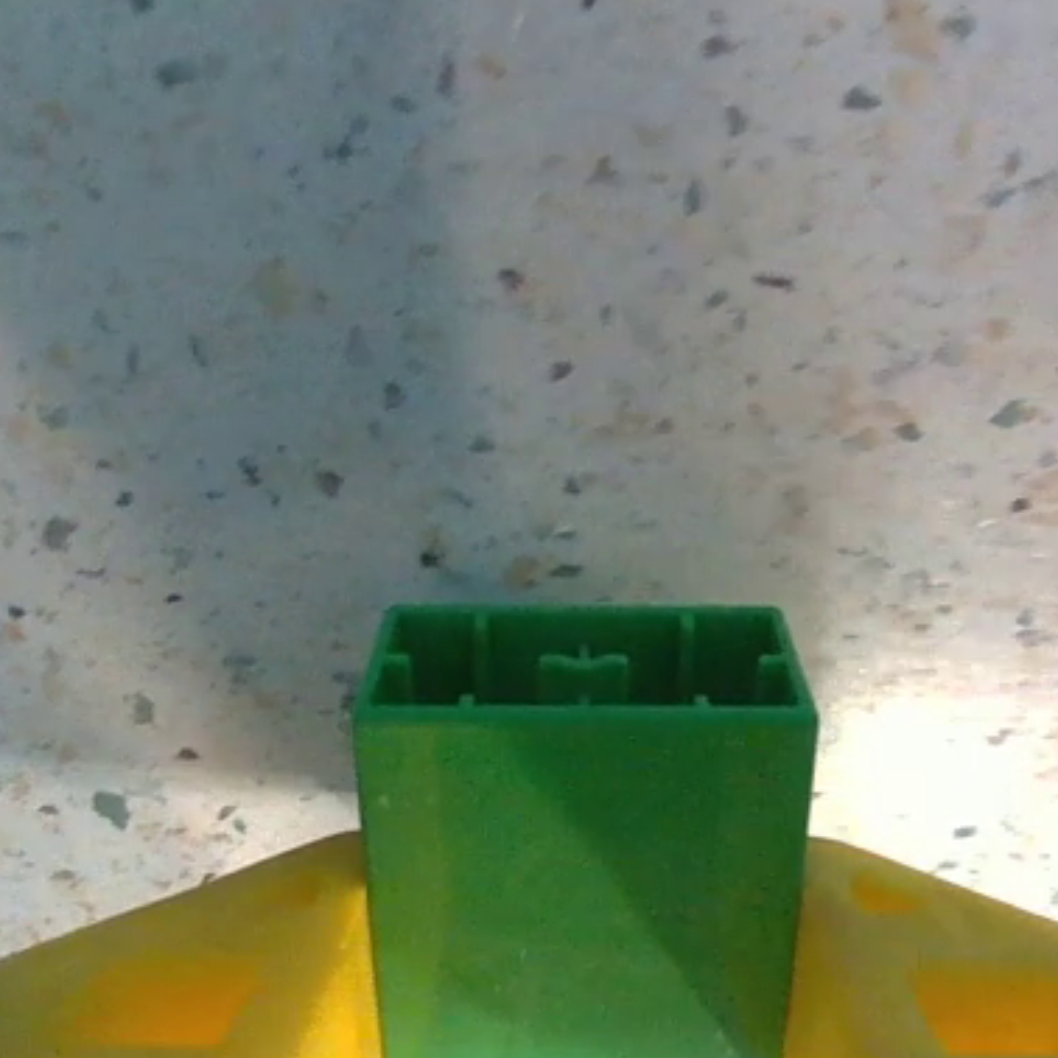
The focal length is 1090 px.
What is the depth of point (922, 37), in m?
0.082
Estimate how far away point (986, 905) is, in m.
0.076
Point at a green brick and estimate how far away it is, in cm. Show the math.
Location: (583, 779)
Opposite edges: (368, 859), (801, 859)
Size in the image = 801 - 368 = 433 px
Physical size ~ 3.3 cm
Distance from the camera = focal length * physical size / size in the image = 1090 * 3.3 / 433 = 8.3 cm
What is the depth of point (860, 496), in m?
0.096
